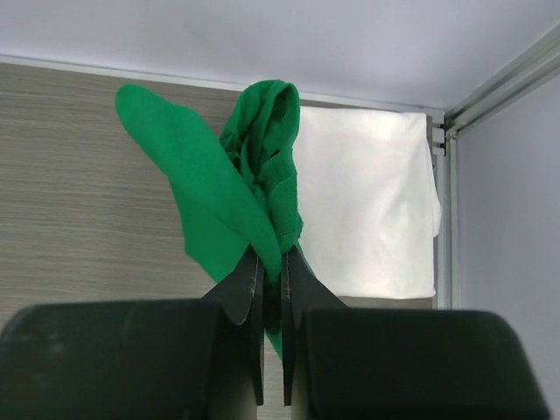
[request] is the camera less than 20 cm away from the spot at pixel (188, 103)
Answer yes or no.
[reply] No.
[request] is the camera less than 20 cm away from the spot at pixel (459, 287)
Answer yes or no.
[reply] No.
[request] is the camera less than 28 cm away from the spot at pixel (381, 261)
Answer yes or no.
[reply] No.
